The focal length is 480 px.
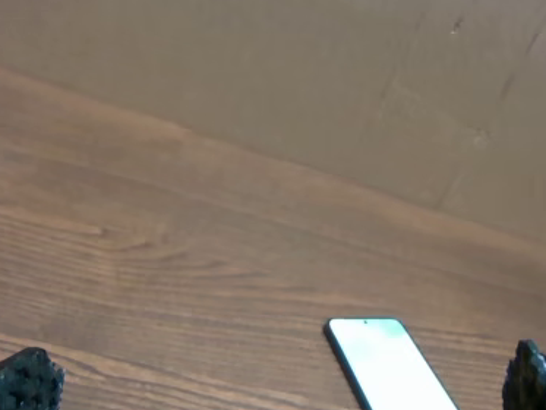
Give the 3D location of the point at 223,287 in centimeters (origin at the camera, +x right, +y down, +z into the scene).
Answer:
(-3.9, 6.6, 38.1)

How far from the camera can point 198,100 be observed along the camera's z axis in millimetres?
604

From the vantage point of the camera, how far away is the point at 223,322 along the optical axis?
0.348 metres

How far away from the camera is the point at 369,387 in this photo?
13.08 inches

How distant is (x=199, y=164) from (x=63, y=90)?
0.200 metres

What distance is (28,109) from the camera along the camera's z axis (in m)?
0.515

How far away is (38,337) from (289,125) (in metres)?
0.413

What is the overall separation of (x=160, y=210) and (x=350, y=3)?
0.327 meters

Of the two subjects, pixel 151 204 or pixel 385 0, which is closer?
pixel 151 204

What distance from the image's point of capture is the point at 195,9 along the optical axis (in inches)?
21.78

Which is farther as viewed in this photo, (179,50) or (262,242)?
(179,50)

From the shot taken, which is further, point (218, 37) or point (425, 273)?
point (218, 37)

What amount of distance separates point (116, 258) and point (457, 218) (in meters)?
0.489

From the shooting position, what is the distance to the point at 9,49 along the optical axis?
0.574 m

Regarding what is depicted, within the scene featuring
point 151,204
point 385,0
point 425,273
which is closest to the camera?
point 151,204

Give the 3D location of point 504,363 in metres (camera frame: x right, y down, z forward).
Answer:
(0.208, 0.143, 0.419)

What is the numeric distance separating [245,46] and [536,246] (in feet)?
1.657

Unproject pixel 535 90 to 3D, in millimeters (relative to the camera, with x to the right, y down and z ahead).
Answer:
(338, -148, 599)

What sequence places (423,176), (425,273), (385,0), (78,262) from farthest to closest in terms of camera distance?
(423,176) > (385,0) > (425,273) > (78,262)

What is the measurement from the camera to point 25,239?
1.154ft

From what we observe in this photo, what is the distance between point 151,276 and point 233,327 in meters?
0.074

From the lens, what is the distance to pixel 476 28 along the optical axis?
56.3 centimetres

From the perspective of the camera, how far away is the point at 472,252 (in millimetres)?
593
